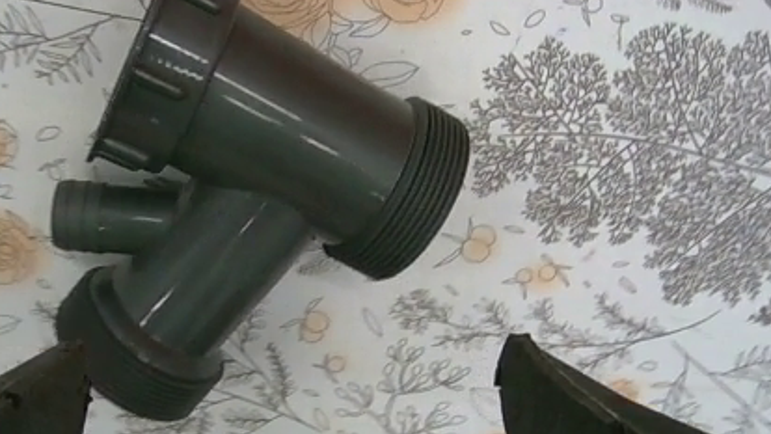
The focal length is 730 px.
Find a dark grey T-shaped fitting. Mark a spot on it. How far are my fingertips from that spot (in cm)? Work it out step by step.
Where the fingertips would meet: pixel (293, 357), depth ≈ 14.9 cm
Dark grey T-shaped fitting: pixel (297, 151), depth ≈ 19.7 cm
Ahead = object depth - fingertip depth = 19.7 - 14.9 = 4.8 cm
Right of the fingertips ≈ 0.0 cm
Down from the fingertips ≈ -4.9 cm
Distance = sqrt(ahead^2 + right^2 + down^2) = sqrt(4.8^2 + 0.0^2 + (-4.9)^2) = 6.9 cm
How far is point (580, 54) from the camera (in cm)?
24.9
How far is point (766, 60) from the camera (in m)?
0.252
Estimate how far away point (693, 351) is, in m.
0.295
